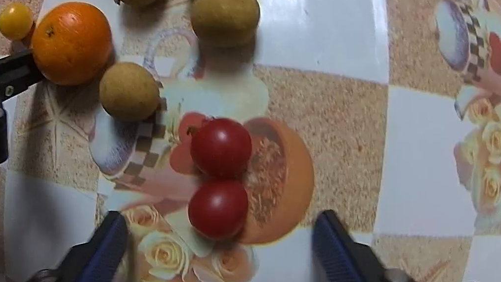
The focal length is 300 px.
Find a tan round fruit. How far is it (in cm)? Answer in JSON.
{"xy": [226, 14], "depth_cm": 11.0}
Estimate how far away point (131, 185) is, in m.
0.132
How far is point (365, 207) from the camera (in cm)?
11.9
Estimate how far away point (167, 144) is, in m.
0.132
